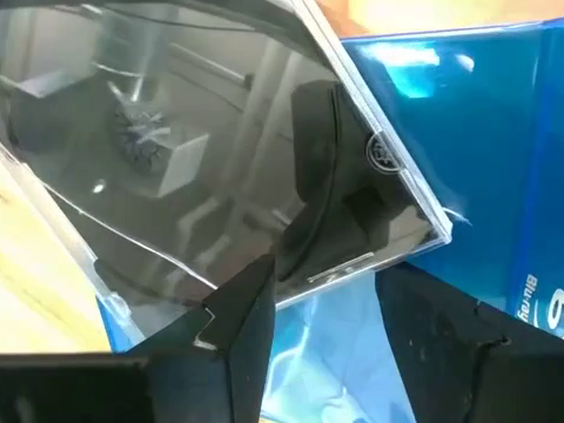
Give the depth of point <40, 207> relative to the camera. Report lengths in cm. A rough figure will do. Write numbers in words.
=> fourteen centimetres
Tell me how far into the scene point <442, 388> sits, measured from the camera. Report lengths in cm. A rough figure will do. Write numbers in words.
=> seven centimetres
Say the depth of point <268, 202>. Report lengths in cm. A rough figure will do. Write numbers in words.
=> eleven centimetres
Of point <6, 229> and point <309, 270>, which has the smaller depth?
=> point <309, 270>
